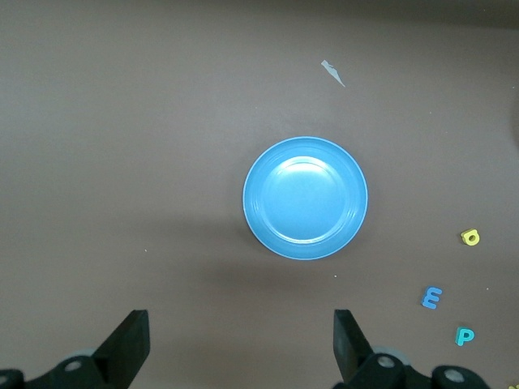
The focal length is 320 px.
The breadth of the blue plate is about 20 centimeters.
